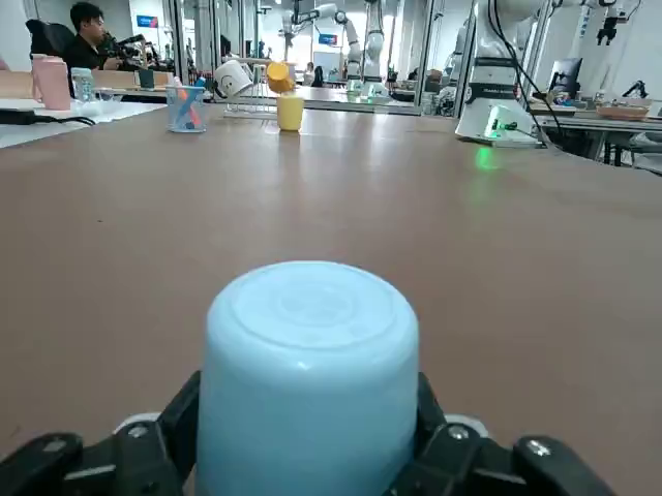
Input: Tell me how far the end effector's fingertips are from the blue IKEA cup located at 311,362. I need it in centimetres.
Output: Looks like 7 cm.
